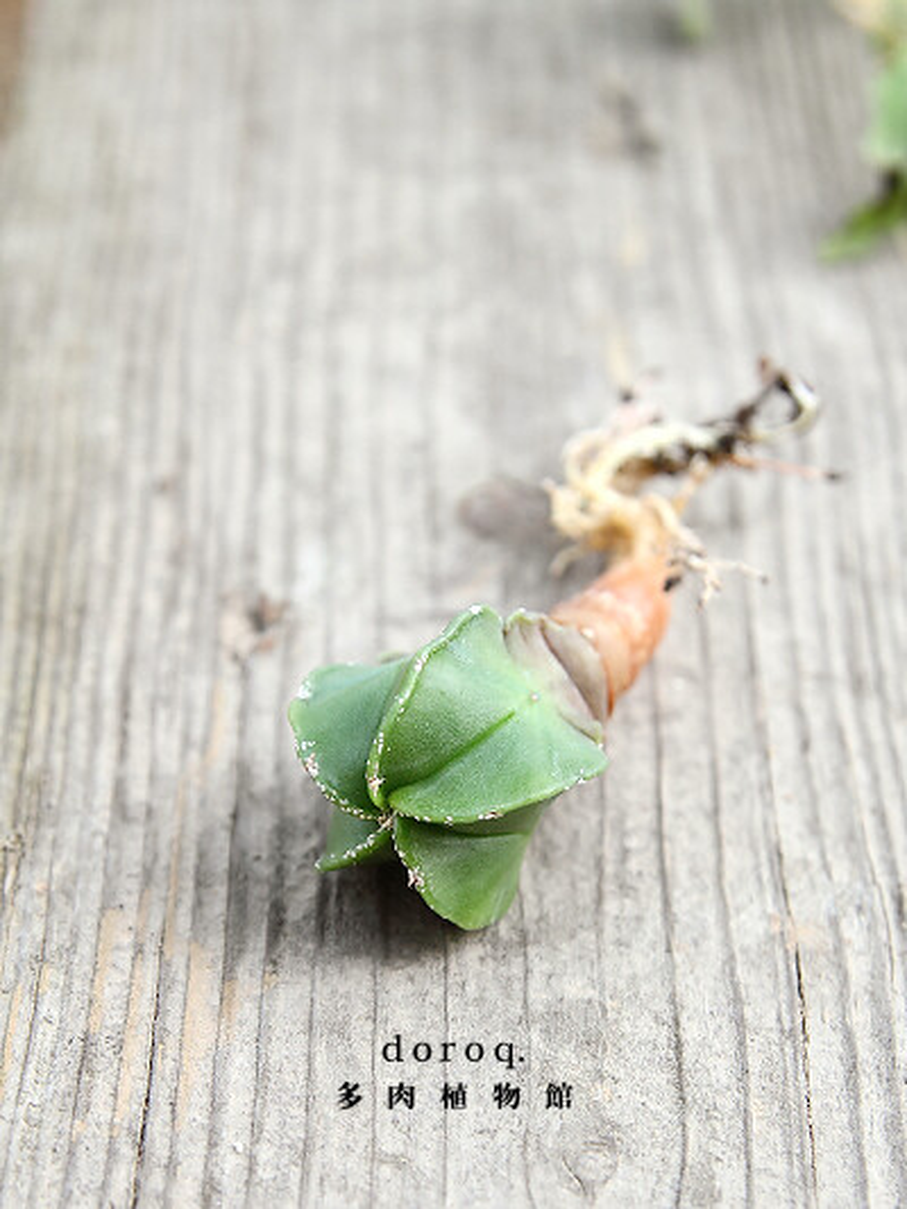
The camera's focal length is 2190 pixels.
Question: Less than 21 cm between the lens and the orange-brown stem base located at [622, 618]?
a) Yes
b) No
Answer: a)

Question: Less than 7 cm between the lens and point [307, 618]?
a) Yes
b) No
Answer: b)

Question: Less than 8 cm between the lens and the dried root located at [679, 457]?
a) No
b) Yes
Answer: a)

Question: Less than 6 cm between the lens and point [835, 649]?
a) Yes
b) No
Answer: b)

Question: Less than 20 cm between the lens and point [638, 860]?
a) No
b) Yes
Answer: b)

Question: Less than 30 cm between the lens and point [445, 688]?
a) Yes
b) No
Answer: a)

